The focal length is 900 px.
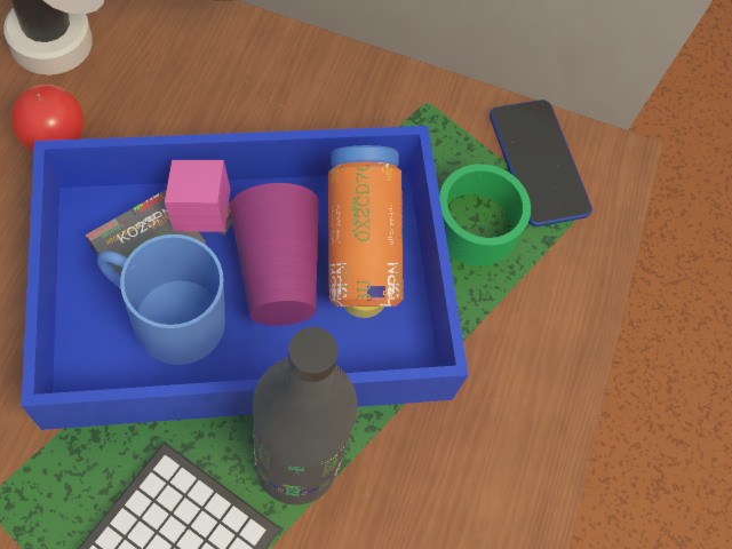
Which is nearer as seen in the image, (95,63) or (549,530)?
(549,530)

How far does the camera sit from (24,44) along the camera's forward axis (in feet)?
3.085

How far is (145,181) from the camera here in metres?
0.916

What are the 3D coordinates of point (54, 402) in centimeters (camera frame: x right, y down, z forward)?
(-26.0, 10.6, 74.5)

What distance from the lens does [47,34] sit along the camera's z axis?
0.935 m

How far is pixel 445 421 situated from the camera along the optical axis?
85.3 cm

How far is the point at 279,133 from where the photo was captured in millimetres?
878

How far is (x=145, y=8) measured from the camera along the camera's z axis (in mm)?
1019

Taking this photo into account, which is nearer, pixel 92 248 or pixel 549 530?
pixel 549 530

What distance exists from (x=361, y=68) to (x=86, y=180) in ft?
1.081

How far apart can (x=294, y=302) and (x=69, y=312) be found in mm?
224

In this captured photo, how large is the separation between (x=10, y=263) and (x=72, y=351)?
11.6 centimetres

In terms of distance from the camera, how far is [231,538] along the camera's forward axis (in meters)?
0.770

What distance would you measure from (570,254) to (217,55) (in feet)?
1.450

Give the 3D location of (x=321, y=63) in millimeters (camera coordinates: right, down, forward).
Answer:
(-49, -237, 1012)

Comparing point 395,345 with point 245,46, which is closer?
point 395,345

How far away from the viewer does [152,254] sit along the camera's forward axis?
0.794 meters
